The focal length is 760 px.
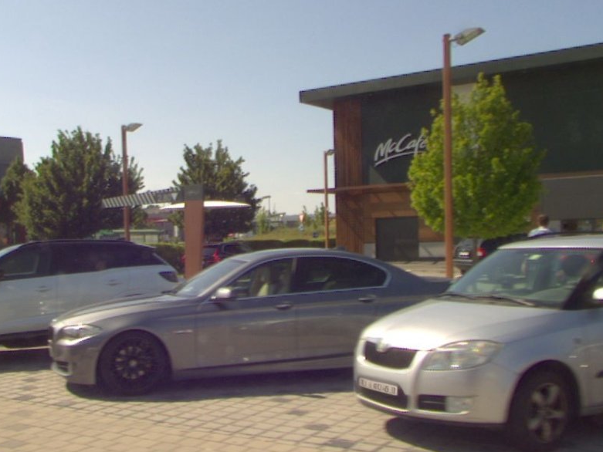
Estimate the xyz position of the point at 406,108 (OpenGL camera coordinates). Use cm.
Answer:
(531, 592, -4188)

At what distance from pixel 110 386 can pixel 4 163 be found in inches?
2814

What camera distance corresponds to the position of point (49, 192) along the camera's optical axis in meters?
31.3

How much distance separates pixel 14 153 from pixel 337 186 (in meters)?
44.4

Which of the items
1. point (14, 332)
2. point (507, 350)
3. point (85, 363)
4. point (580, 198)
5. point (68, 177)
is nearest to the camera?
point (507, 350)

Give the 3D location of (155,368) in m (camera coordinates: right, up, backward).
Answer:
(-1.52, -1.42, -7.68)

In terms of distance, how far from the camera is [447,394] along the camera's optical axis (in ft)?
17.9

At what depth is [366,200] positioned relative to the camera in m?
42.9

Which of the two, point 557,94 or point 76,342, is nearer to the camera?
point 76,342

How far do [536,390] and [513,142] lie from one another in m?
14.0

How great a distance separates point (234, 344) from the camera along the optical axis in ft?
26.0

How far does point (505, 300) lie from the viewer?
6102 millimetres

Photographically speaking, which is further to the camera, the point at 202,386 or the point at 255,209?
the point at 255,209

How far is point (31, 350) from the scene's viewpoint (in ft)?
35.9

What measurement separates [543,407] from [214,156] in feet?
119

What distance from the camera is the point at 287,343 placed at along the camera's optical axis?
813cm

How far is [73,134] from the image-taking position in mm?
32155

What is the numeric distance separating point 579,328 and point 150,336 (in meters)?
3.99

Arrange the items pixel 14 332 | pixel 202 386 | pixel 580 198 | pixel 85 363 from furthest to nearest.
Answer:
pixel 580 198 > pixel 14 332 > pixel 202 386 > pixel 85 363

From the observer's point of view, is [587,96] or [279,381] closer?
[279,381]

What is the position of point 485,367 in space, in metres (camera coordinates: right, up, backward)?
(1.23, -0.94, -5.43)

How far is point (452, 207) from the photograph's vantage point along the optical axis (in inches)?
702

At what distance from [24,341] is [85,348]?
2.84 m
